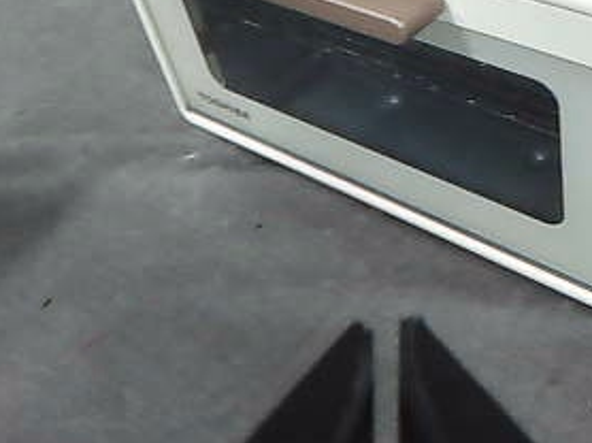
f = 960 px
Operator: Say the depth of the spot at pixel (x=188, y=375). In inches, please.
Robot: 19.8 inches
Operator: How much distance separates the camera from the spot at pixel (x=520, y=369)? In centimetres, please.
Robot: 46.0 centimetres
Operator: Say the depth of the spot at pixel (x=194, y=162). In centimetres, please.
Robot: 60.2 centimetres
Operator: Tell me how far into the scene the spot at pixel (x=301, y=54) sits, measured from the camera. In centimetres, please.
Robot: 48.9 centimetres
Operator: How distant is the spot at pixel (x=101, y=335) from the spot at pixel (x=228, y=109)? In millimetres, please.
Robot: 144 millimetres
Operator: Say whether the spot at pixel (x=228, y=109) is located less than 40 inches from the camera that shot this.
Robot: yep
